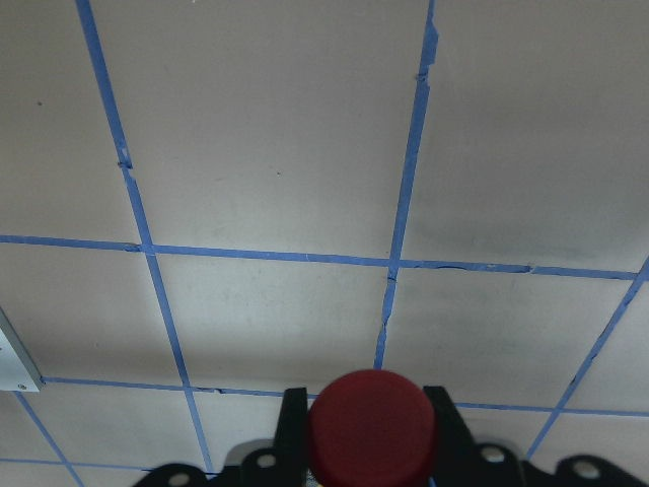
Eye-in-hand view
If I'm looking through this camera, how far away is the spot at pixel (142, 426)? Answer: 67.5 centimetres
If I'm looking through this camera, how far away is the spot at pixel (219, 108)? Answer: 36.2 centimetres
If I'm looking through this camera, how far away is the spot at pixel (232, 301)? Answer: 50.0 centimetres
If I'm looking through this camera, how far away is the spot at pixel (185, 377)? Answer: 59.4 centimetres
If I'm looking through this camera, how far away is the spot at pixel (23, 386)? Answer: 60.5 centimetres
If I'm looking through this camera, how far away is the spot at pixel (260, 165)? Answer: 39.4 centimetres
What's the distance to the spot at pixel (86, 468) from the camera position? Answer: 77.2 centimetres
